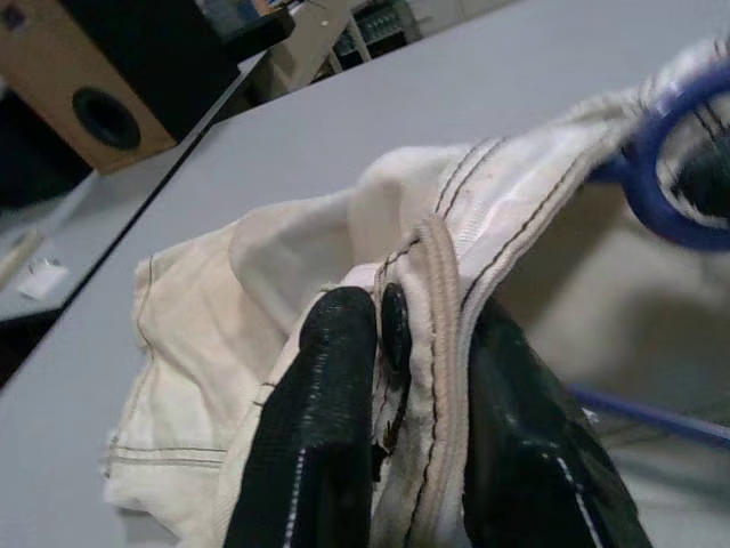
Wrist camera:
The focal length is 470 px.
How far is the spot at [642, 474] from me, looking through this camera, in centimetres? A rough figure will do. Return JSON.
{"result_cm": 17}
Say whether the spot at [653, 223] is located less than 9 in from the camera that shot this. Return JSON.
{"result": true}
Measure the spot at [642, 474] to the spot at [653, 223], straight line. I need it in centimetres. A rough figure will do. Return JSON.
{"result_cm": 11}
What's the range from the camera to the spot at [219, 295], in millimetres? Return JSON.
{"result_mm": 367}
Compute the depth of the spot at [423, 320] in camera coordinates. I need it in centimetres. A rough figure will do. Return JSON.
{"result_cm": 7}
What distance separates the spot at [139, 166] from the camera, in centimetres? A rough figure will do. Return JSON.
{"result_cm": 80}
